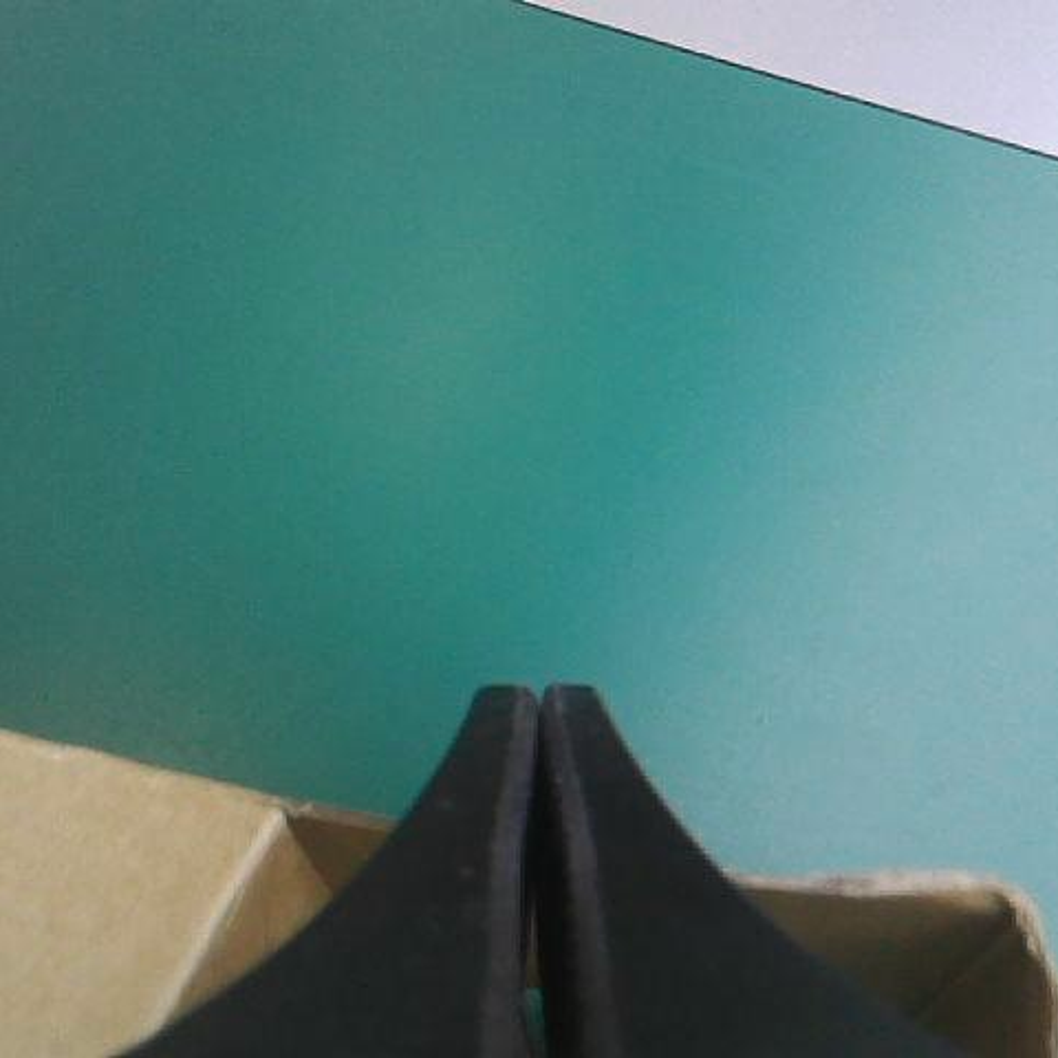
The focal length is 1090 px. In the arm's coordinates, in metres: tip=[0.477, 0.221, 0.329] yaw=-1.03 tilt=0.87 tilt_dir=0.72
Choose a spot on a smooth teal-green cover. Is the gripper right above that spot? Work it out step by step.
Smooth teal-green cover: at (314, 369)
Going straight down, the gripper lands at: (679, 958)
Error right in the image ≈ -0.136 m
Error up in the image ≈ 0.219 m
Image right, in the arm's axes = (cos(yaw), sin(yaw)) = (cos(-1.03), sin(-1.03)) = (0.515, -0.857)
Image up, in the arm's axes = (-sin(yaw), cos(yaw)) = (0.857, 0.515)
Move = error right * image right + error up * image up = -0.136 * (0.515, -0.857) + 0.219 * (0.857, 0.515) = (0.118, 0.229) m
Goal = tip + move = (0.477, 0.221) + (0.118, 0.229) = (0.595, 0.450) m
Distance to move = sqrt(0.118^2 + 0.229^2) = 0.258 m
Lined up (within 0.02 m)? 0.258 >= 0.02, so no
